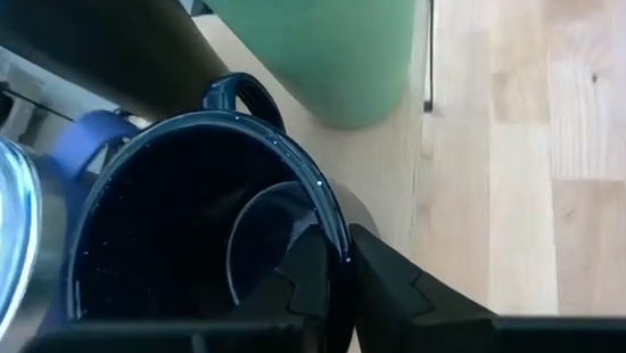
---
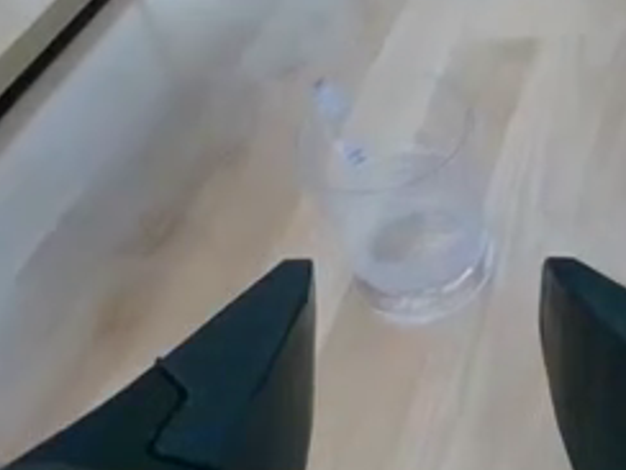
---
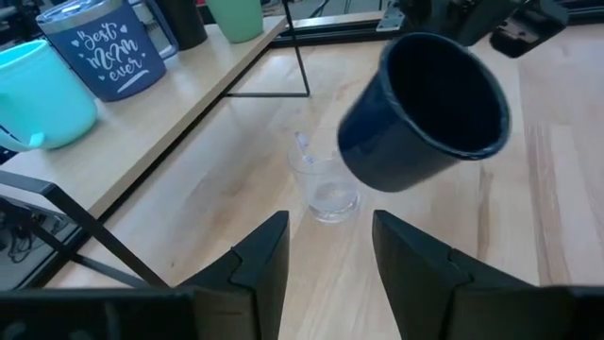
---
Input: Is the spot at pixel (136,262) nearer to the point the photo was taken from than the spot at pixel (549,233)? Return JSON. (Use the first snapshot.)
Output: {"result": true}
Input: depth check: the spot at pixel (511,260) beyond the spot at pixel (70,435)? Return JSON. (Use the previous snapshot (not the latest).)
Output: {"result": true}
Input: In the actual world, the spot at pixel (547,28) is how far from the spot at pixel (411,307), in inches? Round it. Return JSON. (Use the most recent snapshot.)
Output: {"result_in": 13}
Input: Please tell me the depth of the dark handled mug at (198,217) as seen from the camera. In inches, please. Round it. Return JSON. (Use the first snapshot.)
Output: {"result_in": 6}
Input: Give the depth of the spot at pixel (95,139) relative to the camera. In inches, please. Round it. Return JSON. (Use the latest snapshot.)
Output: {"result_in": 13}
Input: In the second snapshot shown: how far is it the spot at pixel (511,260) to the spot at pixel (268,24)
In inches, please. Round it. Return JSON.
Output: {"result_in": 11}
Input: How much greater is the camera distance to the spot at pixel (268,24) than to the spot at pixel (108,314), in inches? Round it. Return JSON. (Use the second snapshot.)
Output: {"result_in": 5}
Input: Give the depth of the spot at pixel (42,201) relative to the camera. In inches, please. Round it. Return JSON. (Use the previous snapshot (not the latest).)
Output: {"result_in": 19}
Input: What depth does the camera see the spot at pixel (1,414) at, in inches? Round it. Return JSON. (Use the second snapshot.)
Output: {"result_in": 16}
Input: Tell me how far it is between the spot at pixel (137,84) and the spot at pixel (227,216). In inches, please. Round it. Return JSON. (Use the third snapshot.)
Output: {"result_in": 8}
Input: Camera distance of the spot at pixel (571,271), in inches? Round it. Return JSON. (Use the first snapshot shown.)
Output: {"result_in": 11}
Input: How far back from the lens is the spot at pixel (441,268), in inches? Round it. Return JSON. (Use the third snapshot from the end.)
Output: {"result_in": 12}
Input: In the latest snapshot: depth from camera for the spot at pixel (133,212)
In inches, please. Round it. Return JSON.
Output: {"result_in": 18}
